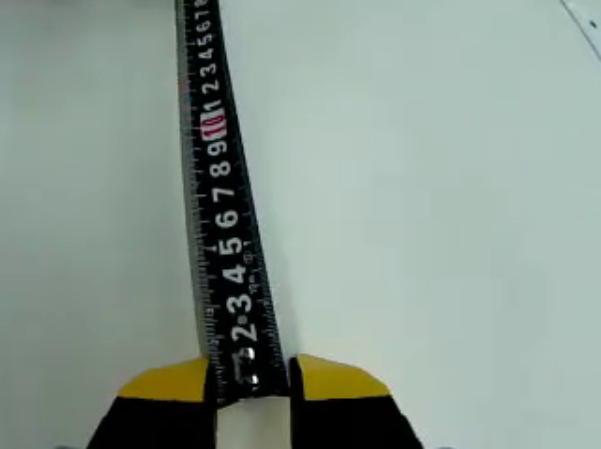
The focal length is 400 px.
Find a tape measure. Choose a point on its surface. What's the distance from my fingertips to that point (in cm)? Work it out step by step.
Where the fingertips would meet: at (270, 352), depth: about 12.5 cm
Tape measure: at (233, 289), depth: about 12.0 cm
Forward = object depth - fingertip depth = 12.0 - 12.5 = -0.5 cm
Right of the fingertips: about -1.2 cm
Down from the fingertips: about -2.5 cm
Straight-line distance = sqrt(forward^2 + right^2 + down^2) = sqrt((-0.5)^2 + (-1.2)^2 + (-2.5)^2) = 2.8 cm
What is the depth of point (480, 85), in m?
0.188
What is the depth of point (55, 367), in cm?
12.2
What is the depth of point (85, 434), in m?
0.111
